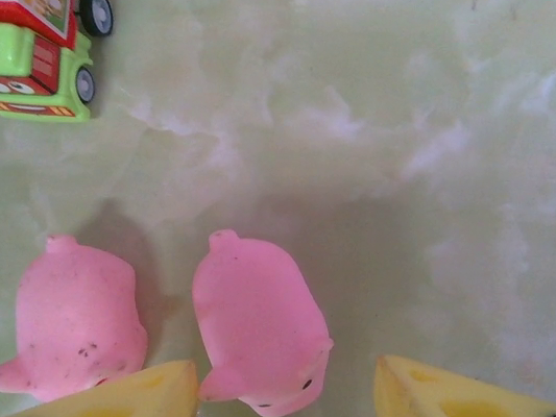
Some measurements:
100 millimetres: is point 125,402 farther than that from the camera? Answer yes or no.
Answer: no
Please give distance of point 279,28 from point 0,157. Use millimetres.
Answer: ~99 millimetres
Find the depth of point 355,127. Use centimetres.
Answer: ~12.2 centimetres
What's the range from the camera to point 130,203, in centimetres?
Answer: ~12.6 centimetres
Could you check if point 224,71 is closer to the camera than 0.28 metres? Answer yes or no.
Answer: yes
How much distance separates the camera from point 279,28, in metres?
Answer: ~0.127 metres
